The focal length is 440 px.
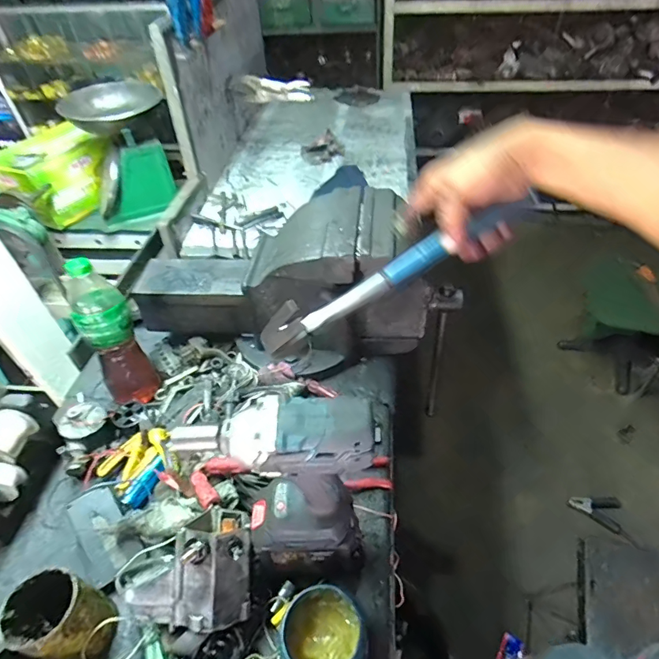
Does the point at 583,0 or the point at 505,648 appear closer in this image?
the point at 505,648

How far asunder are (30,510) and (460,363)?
1.592m

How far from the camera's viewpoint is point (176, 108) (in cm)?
108.4

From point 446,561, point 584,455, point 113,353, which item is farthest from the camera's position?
point 584,455

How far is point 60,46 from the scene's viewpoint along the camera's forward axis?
1.489 meters

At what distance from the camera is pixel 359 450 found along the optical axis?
0.357 meters

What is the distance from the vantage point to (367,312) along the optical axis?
77.7 centimetres

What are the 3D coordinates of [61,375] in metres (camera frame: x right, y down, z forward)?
(-0.574, 0.101, 0.974)

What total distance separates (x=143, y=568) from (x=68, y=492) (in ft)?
0.655

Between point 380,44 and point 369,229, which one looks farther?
point 380,44

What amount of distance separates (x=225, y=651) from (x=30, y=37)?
1.791 meters

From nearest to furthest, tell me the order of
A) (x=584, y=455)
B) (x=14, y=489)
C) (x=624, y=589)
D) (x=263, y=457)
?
(x=263, y=457) → (x=14, y=489) → (x=624, y=589) → (x=584, y=455)

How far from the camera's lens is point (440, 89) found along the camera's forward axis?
2.414m

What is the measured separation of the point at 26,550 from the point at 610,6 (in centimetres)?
298.5

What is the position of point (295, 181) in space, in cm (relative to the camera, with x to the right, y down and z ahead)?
(-10.0, -44.7, 135.0)

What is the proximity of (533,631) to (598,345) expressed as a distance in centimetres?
126.6

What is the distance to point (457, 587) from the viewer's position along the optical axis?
1.435 metres

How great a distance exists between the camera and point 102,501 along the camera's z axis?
1.996 feet

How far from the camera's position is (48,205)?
1.296m

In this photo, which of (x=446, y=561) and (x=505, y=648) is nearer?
(x=505, y=648)

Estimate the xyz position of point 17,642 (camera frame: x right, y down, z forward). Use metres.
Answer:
(-0.322, 0.324, 0.466)

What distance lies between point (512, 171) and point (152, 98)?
3.931ft

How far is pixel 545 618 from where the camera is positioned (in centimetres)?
124.1
